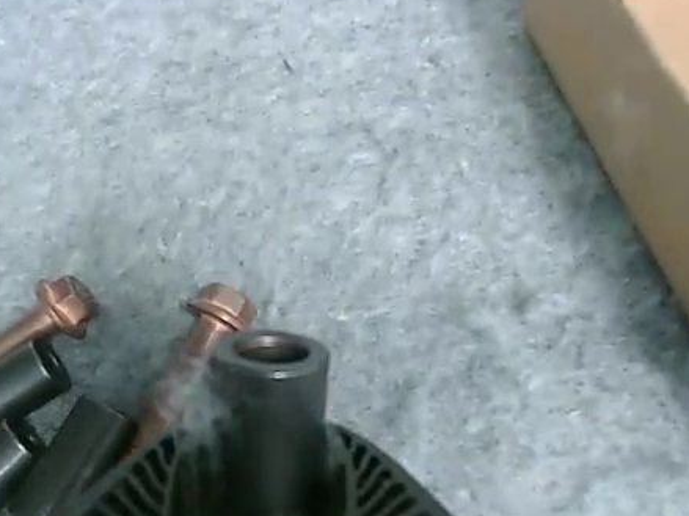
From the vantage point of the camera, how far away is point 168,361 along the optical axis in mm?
189

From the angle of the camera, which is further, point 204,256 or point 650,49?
point 204,256

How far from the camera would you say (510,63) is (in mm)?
223

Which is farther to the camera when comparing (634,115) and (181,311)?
(181,311)

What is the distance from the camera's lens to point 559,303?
0.178 m

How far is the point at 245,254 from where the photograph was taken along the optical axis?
20.2cm

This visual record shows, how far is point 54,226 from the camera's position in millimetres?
223

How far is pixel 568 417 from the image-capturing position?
162mm

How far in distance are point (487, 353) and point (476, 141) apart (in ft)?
0.219

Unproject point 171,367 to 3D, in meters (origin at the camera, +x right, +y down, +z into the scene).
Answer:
(-0.045, 0.029, 0.182)

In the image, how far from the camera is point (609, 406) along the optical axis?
16.3 cm

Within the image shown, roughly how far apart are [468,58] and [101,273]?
5.13 inches

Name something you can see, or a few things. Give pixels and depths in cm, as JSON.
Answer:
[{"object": "upright dark steel sleeve", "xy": [270, 385], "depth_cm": 10.8}]

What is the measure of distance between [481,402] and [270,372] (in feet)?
0.245

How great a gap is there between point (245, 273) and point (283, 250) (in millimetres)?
13

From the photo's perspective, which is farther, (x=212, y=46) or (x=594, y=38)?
(x=212, y=46)

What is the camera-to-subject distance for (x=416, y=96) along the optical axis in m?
0.221

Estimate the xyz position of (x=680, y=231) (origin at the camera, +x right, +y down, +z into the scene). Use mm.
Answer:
(73, -6, 161)
